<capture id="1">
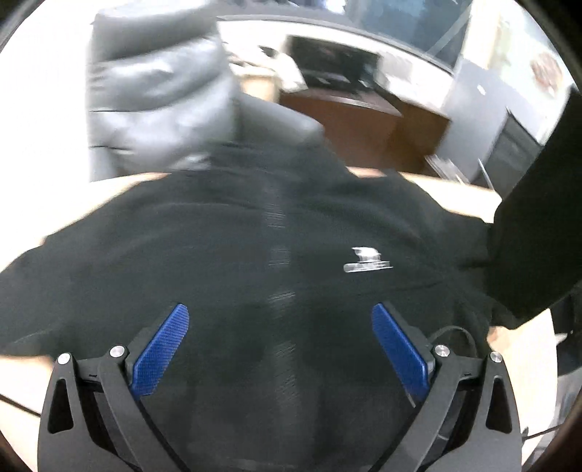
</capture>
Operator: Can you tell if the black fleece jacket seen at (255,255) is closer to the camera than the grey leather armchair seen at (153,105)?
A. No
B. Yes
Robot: B
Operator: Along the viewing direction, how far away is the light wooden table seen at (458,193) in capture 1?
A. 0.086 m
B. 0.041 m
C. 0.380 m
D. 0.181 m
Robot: C
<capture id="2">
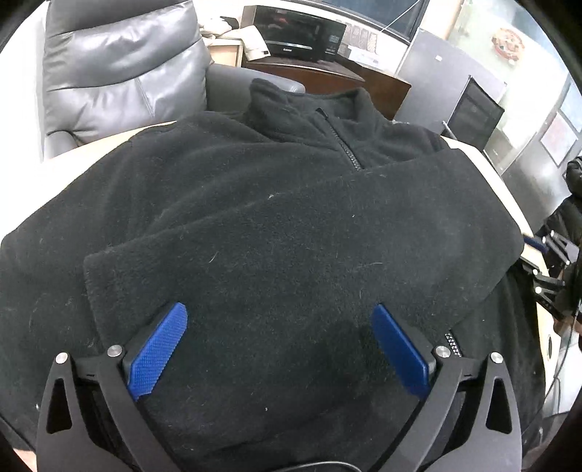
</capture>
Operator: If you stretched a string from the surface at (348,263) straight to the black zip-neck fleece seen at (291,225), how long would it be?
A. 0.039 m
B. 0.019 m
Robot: A
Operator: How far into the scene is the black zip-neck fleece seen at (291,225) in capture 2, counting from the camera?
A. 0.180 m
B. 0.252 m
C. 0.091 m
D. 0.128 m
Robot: D
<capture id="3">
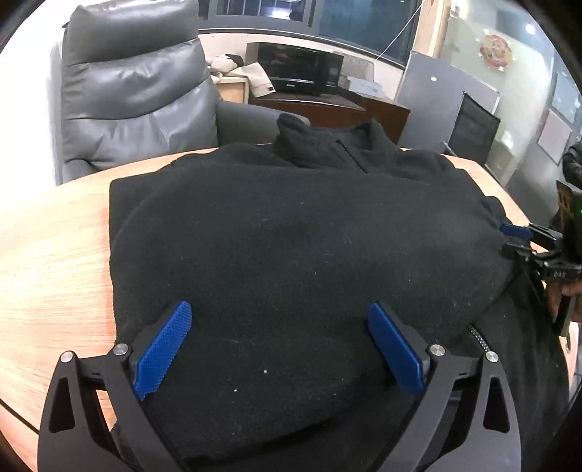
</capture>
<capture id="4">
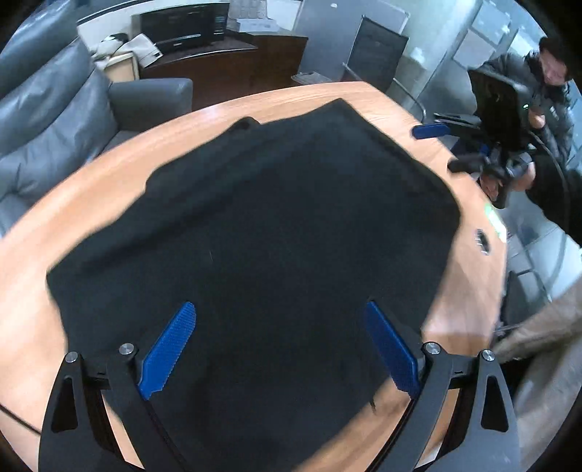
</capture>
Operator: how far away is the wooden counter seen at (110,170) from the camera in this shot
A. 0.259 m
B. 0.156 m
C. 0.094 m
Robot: A
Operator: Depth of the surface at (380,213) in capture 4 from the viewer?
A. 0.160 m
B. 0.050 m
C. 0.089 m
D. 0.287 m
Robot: D
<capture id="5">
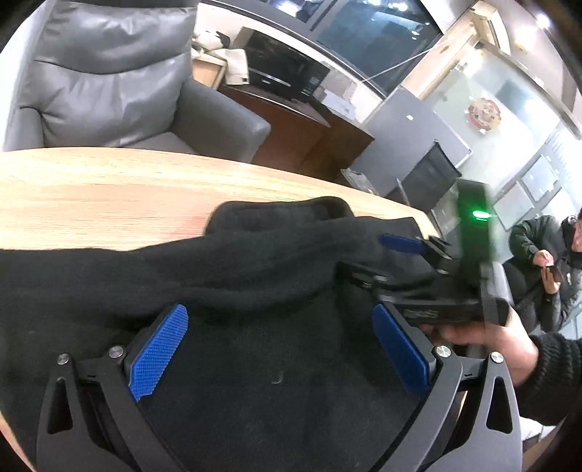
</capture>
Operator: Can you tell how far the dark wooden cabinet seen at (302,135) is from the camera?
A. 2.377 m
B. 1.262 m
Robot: B
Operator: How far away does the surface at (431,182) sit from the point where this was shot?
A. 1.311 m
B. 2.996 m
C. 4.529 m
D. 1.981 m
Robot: A
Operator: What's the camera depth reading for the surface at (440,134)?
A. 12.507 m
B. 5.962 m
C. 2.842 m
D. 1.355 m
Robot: D
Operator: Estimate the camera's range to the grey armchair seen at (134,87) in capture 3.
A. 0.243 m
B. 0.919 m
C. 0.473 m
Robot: C
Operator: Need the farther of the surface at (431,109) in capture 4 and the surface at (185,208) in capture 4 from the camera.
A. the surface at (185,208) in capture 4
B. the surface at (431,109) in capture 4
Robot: B
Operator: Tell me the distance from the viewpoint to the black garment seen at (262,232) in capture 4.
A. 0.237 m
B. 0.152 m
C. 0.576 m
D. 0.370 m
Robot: A
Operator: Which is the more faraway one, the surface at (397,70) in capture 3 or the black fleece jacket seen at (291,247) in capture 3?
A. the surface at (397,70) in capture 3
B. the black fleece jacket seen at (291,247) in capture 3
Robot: A
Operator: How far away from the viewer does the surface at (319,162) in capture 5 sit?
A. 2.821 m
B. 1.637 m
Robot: B
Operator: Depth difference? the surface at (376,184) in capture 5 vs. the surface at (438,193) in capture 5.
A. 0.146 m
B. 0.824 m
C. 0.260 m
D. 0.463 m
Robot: D
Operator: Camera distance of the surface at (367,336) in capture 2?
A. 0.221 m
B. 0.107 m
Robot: B
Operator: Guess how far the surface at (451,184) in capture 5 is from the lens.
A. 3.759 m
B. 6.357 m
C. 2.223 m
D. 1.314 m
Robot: D
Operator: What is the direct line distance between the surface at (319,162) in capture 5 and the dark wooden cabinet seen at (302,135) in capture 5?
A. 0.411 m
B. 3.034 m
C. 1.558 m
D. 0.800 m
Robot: A
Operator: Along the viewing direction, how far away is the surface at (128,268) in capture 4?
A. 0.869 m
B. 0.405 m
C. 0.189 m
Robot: C
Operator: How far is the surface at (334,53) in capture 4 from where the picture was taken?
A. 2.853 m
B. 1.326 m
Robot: B
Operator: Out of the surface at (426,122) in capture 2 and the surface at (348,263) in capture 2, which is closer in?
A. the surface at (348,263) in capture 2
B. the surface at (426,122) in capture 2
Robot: A
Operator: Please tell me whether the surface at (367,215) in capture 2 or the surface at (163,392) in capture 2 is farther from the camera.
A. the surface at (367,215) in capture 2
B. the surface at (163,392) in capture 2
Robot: A
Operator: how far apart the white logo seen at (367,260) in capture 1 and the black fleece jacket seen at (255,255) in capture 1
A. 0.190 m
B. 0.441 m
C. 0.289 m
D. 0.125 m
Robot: D
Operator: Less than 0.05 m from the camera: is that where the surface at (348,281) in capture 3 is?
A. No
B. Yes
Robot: A
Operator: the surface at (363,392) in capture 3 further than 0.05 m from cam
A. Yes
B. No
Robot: A
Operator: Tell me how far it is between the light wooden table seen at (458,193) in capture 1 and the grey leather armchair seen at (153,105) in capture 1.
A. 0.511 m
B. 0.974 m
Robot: B
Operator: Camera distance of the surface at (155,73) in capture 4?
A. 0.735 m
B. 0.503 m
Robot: A
